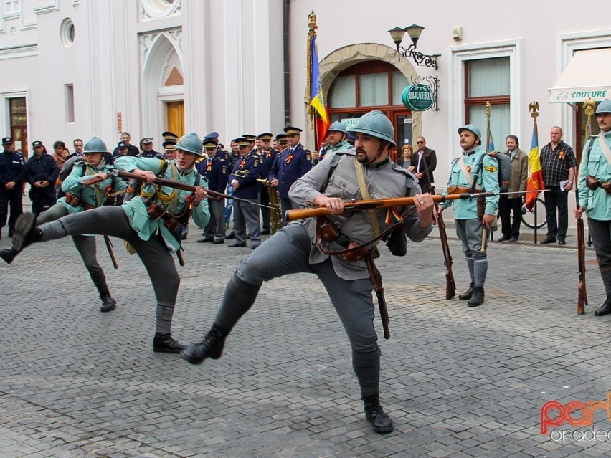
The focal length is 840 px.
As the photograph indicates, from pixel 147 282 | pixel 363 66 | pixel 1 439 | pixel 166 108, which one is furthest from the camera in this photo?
pixel 166 108

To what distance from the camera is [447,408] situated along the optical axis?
5.41 m

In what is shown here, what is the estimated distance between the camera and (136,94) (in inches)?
1009

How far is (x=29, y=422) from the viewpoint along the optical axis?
5259mm

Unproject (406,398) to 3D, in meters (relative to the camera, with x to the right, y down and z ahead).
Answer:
(0.68, 1.14, 5.66)

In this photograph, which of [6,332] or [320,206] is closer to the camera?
[320,206]

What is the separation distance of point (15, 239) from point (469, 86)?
13001 millimetres

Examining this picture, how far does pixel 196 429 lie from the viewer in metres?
5.09

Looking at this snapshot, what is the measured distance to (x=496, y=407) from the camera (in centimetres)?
540

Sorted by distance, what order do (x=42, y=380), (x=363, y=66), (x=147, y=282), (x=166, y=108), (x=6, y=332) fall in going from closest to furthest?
(x=42, y=380), (x=6, y=332), (x=147, y=282), (x=363, y=66), (x=166, y=108)

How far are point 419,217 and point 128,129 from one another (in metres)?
22.0

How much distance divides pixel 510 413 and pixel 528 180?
9.96 metres

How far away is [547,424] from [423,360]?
1.58 metres

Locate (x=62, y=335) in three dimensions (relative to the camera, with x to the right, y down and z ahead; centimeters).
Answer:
(-221, 97, 768)

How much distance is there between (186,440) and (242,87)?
17852 mm

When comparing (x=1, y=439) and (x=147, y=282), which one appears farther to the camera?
(x=147, y=282)

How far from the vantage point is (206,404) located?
557 cm

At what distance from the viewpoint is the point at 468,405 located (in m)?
5.47

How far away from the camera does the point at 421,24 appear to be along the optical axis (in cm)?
1811

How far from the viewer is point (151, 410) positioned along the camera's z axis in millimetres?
5481

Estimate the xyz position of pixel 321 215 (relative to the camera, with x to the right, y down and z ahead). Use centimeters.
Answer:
(10, -8, 504)

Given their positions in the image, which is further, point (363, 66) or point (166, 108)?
point (166, 108)

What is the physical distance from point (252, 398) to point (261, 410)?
0.89ft
